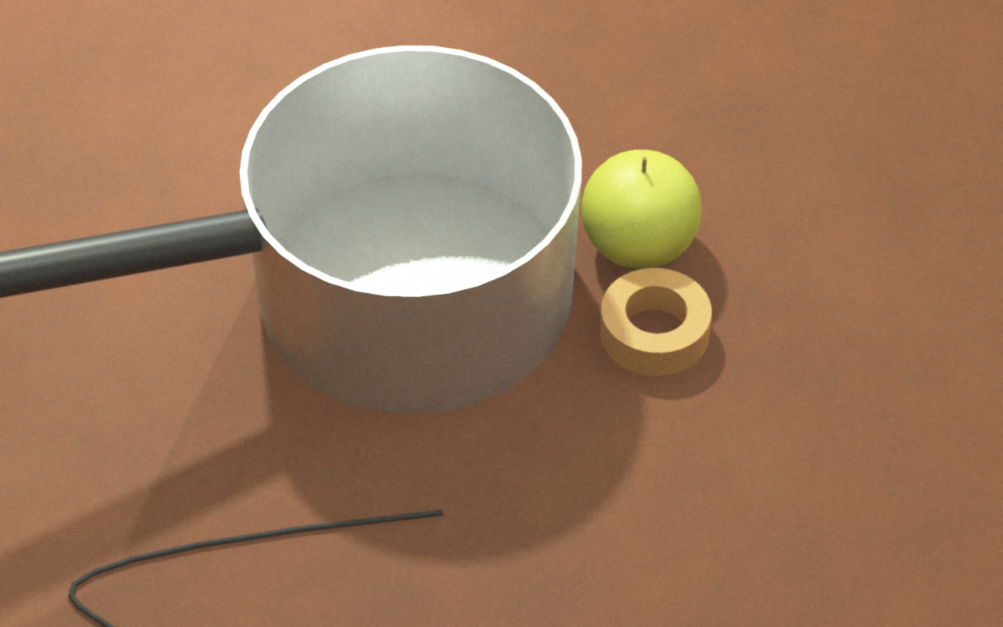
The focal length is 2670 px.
how far apart the pot at pixel (388, 216) and point (27, 64)
Answer in meters. Leave out the unit.
0.24
what depth is the pot at pixel (388, 216) at
Answer in meters. Leave out the unit.
1.43
From the camera, how far is point (27, 64)? Answer in meters. Leave out the unit.
1.51
Is point (214, 300) more distant from the camera than 3 m?
No.
Estimate depth: point (235, 217). Answer in meters. Leave out the unit.
1.31
camera to point (447, 115) distance pls
Answer in meters. Leave out the unit.
1.41
Estimate how far from the lens point (537, 332) is. Answer in meters. Leave out the unit.
1.35
